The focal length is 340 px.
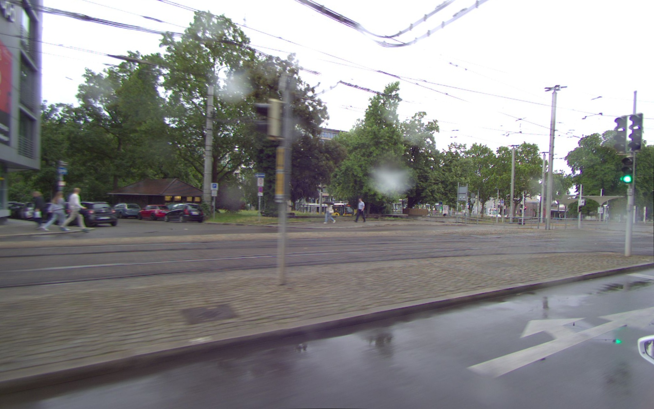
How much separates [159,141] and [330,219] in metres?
19.2

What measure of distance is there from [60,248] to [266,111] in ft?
21.5

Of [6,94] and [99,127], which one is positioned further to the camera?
[99,127]

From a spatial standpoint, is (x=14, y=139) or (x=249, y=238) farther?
(x=14, y=139)

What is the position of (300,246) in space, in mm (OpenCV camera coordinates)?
(-837, 1098, 9707)

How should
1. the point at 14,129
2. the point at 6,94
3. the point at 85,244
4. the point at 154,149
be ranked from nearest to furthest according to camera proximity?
1. the point at 85,244
2. the point at 6,94
3. the point at 14,129
4. the point at 154,149

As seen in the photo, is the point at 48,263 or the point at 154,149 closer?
the point at 48,263

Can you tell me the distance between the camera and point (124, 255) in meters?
6.99

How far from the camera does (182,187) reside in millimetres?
37232

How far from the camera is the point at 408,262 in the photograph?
745cm

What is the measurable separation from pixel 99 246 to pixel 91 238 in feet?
6.94

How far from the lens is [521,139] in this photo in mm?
64026

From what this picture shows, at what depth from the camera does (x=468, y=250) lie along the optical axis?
396 inches

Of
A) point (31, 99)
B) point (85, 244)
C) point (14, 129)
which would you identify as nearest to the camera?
point (85, 244)

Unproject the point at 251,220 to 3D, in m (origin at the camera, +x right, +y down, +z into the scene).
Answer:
(-5.51, 0.92, 23.57)

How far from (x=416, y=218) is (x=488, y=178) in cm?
3931

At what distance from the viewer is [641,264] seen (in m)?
8.68

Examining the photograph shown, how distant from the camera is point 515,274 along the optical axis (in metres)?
6.43

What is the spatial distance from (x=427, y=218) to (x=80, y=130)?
39472mm

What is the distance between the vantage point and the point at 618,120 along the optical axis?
1080cm

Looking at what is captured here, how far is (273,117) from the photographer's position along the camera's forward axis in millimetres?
5438

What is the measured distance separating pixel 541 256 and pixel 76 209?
18.1 m

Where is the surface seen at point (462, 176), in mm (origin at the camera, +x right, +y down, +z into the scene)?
(17350, -3816, 43948)
